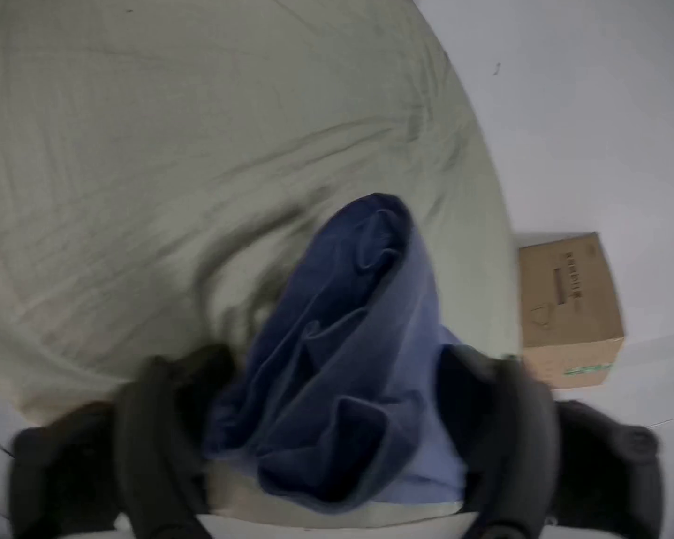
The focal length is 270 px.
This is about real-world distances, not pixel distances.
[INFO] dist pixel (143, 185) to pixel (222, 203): 1.3in.
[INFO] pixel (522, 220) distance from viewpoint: 43.8in.
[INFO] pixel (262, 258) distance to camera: 4.3in.
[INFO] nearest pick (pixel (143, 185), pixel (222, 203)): Pixel (143, 185).
